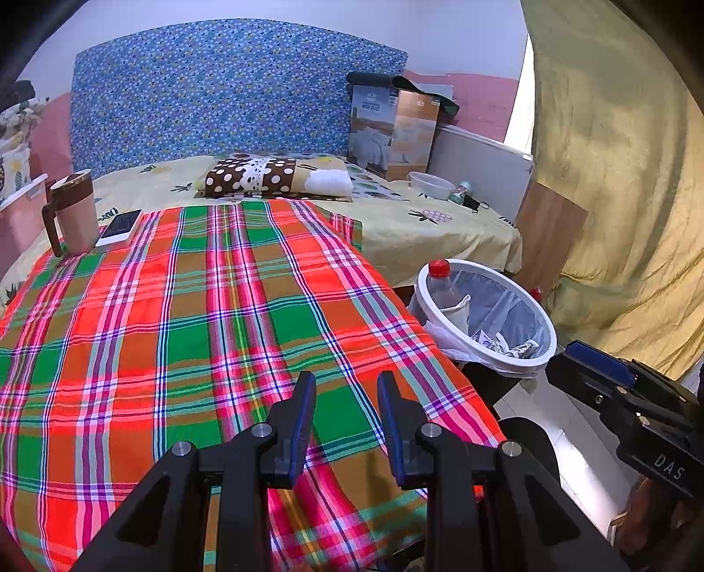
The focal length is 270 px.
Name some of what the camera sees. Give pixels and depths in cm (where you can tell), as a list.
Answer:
- mug (74, 211)
- red-capped bottle (442, 281): 35.5 cm
- small bottle (461, 191): 112.4 cm
- pillow (263, 175): 72.6 cm
- curtain (616, 175)
- quilt box (391, 131): 107.6 cm

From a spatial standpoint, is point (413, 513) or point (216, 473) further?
point (413, 513)

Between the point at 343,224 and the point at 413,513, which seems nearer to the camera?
the point at 413,513

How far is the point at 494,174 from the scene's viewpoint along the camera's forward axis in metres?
1.029

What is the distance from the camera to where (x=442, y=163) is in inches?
50.37

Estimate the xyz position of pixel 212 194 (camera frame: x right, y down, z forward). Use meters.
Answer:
(-0.424, -0.356, 0.710)

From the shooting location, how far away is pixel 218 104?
0.956 meters

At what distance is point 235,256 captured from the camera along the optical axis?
337mm

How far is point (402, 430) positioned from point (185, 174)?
1245 mm

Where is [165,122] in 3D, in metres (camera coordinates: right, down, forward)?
(-0.918, -0.929, 0.873)

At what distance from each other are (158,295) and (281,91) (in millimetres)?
1390

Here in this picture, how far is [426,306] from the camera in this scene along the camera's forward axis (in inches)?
13.07

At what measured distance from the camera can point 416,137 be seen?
114.9cm

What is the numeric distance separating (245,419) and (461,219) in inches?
39.30

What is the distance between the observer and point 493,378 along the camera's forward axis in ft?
1.011

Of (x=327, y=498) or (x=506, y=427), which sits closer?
(x=327, y=498)

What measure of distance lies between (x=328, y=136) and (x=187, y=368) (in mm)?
1560

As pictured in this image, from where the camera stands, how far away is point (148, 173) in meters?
0.874
